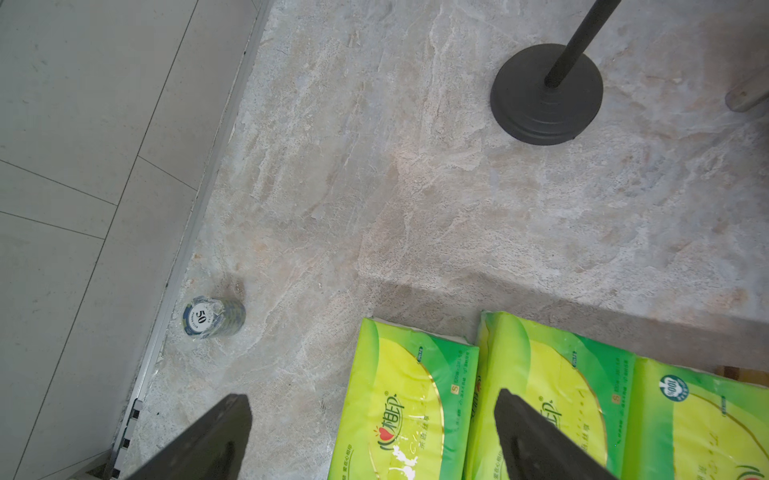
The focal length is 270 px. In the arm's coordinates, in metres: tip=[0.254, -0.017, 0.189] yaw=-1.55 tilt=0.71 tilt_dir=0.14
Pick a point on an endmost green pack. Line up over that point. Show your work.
Endmost green pack: at (404, 424)
Where the gripper would land: (389, 359)
Offset right in the picture ≈ 0.011 m
Offset up in the picture ≈ -0.041 m
Picture right, in the arm's axes = (cos(yaw), sin(yaw)) = (cos(-1.55), sin(-1.55)) = (0.021, -1.000)
Picture up, in the arm's axes = (-sin(yaw), cos(yaw)) = (1.000, 0.021)
Move = offset right · picture right + offset up · picture up = 0.011 · (0.021, -1.000) + (-0.041) · (1.000, 0.021) = (-0.041, -0.012) m
New position = tip + move = (0.254, -0.017) + (-0.041, -0.012) = (0.213, -0.029) m
Distance to move = √((-0.041)² + (-0.012)²) = 0.043 m
Already lined up (within 0.02 m)? 0.043 ≥ 0.02, so no
